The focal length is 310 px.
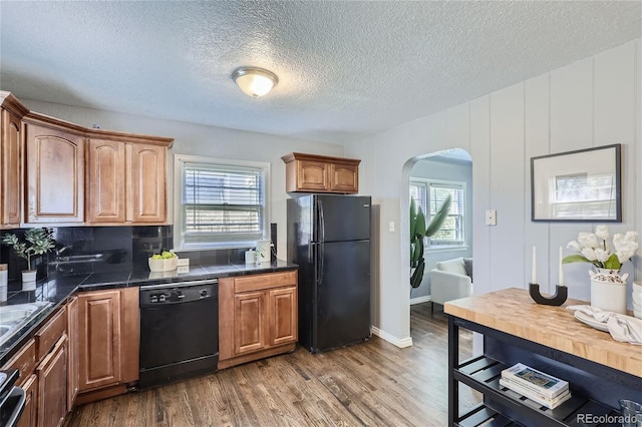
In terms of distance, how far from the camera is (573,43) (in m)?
1.80

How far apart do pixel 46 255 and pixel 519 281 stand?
3936mm

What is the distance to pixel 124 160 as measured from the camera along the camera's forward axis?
2.76 m

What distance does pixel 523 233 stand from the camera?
230cm

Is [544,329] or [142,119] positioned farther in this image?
[142,119]

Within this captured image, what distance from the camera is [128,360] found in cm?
249

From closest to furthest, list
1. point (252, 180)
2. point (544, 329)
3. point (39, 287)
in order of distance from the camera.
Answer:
point (544, 329), point (39, 287), point (252, 180)

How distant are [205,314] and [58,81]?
7.10 feet

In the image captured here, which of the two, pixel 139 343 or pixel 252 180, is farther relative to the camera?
pixel 252 180

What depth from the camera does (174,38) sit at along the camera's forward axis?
5.71ft

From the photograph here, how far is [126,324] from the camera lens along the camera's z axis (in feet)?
8.16

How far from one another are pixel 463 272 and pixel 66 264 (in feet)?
16.4

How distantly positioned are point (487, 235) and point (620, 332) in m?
1.33

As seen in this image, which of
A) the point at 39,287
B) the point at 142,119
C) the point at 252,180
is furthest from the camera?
the point at 252,180

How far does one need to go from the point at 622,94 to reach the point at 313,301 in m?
2.88

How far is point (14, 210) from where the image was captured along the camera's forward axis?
2086 millimetres

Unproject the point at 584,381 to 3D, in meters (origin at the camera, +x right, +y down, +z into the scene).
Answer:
(1.36, 0.87, 1.58)

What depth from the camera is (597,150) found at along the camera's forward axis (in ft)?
6.22

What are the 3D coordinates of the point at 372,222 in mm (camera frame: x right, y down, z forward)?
(651, 107, 3852)

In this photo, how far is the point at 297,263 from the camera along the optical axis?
139 inches

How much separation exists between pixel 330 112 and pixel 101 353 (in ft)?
9.30

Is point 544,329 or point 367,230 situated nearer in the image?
point 544,329

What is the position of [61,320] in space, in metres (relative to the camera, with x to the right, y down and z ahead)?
(-1.68, 0.69, 1.98)
